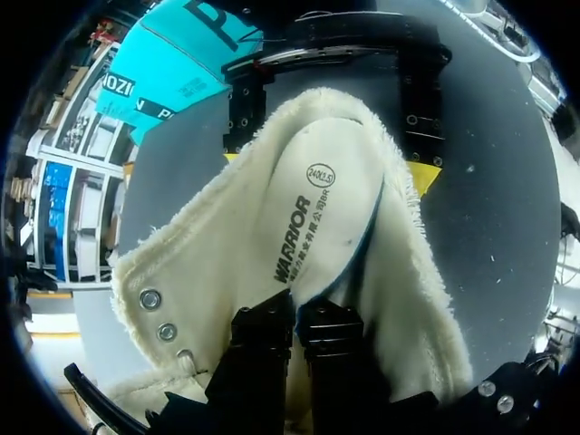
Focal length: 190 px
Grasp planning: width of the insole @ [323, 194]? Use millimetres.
55 millimetres
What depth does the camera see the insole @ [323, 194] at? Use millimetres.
95 millimetres
